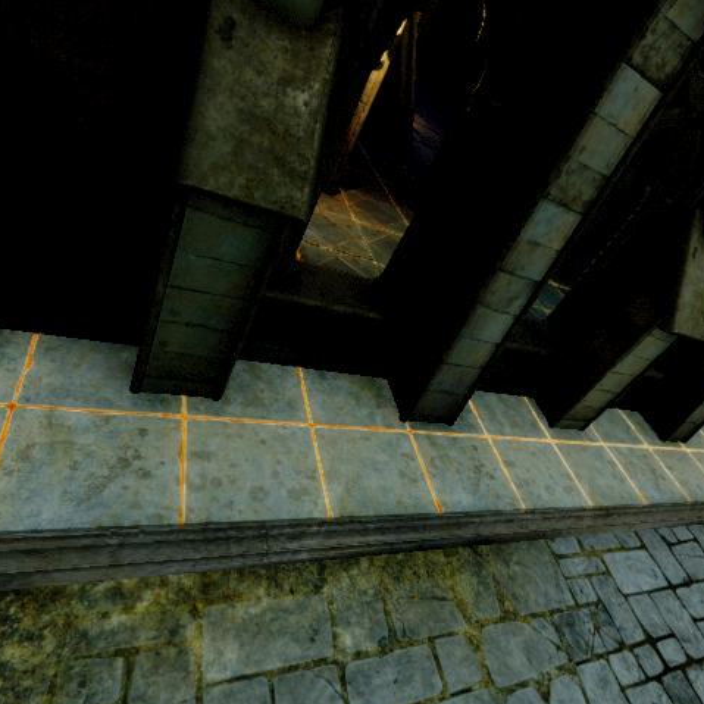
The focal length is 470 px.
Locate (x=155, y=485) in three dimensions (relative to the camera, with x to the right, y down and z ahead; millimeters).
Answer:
(-1381, 948, 3525)

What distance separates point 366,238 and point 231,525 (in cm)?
441

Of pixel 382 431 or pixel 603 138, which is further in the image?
pixel 382 431

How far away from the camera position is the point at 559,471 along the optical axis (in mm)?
5571

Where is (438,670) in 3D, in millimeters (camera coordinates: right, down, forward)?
(682, 2446, 3623)

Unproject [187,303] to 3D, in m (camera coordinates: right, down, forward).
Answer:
(-1.17, -0.36, 3.53)

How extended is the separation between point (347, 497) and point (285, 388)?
4.13 ft

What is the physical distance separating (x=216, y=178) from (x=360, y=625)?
131 inches

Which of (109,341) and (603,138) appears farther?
(109,341)

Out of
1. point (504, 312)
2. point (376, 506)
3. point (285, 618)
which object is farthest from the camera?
point (504, 312)

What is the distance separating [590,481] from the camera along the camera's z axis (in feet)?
18.6

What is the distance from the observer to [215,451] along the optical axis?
391cm

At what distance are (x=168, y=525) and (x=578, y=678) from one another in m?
3.69

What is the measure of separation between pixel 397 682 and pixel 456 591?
3.20 ft

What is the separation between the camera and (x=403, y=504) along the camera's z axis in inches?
168

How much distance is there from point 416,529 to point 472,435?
147 centimetres

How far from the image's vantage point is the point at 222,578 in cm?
353

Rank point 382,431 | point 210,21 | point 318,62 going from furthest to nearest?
point 382,431 > point 318,62 > point 210,21

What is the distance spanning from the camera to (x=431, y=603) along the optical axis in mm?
4005

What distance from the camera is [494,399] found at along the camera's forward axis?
242 inches

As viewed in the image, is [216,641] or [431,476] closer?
[216,641]

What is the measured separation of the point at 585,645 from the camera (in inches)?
169

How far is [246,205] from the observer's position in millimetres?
2837
